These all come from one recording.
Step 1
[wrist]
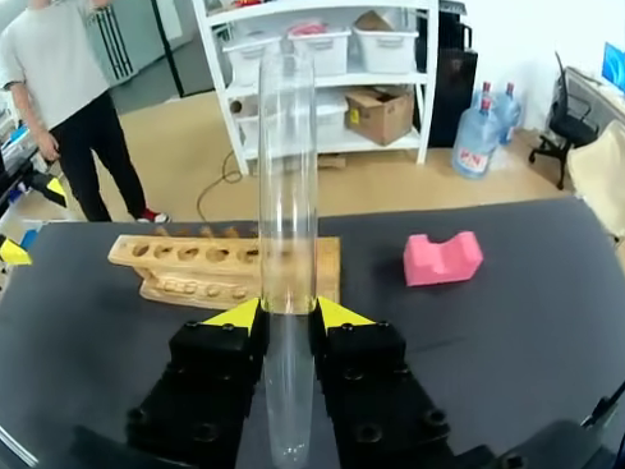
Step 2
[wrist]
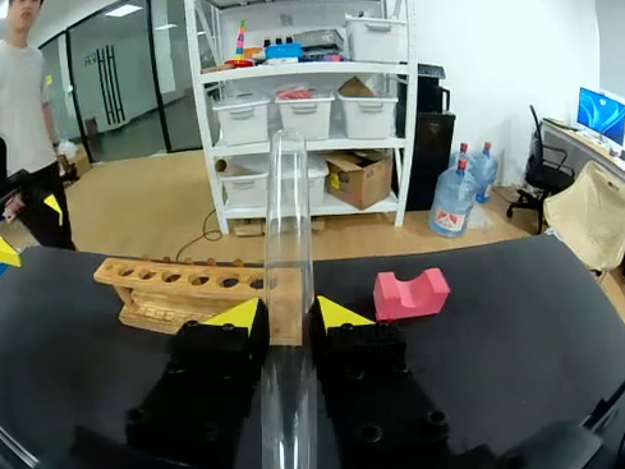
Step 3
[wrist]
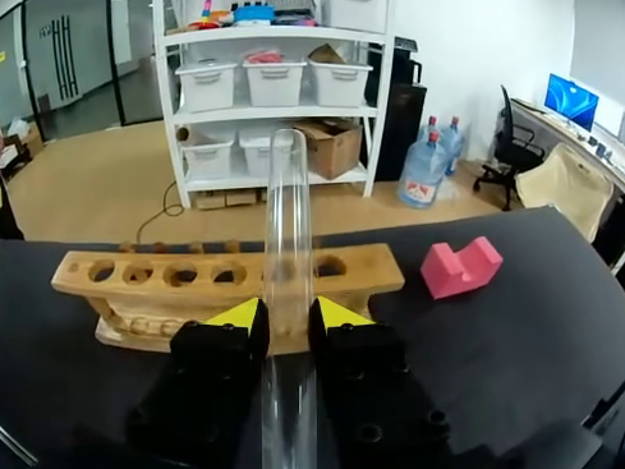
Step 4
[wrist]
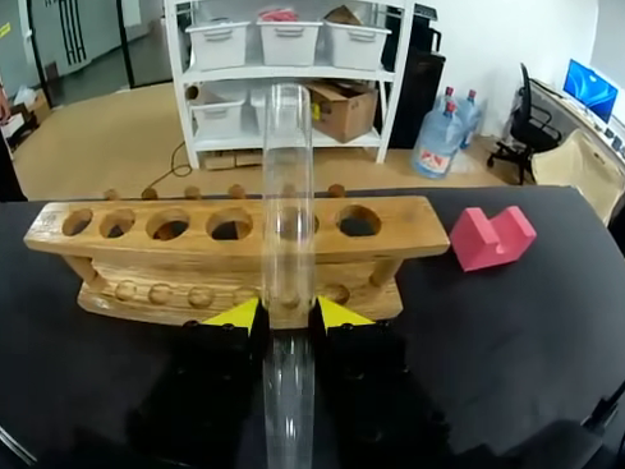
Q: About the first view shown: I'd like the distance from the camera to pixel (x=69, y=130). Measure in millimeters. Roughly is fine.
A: 757
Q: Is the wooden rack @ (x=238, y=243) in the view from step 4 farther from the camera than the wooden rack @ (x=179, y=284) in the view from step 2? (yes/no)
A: no
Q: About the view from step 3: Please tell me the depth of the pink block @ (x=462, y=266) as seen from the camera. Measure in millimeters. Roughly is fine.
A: 232
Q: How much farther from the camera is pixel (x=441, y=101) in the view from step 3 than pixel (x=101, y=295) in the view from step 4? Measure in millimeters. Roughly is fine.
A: 1707
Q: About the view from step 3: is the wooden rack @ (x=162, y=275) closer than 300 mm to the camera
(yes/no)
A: yes
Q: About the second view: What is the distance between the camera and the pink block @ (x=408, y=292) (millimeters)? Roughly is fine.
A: 299
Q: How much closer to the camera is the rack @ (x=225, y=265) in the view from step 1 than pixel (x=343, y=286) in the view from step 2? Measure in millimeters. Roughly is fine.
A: 126
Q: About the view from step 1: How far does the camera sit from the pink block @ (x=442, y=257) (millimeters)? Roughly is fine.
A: 276
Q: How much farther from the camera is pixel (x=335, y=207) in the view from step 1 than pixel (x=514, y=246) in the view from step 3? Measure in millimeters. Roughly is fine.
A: 1104
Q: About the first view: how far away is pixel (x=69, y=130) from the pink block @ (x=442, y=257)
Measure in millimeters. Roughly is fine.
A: 1377
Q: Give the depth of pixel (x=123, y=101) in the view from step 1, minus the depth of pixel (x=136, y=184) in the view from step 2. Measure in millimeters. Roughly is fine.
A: 424
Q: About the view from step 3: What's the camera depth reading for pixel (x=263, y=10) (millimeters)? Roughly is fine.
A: 907
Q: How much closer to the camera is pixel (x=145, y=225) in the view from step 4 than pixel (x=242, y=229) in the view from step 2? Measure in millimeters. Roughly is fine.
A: 1583
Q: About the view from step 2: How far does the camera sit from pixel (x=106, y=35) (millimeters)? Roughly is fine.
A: 2014
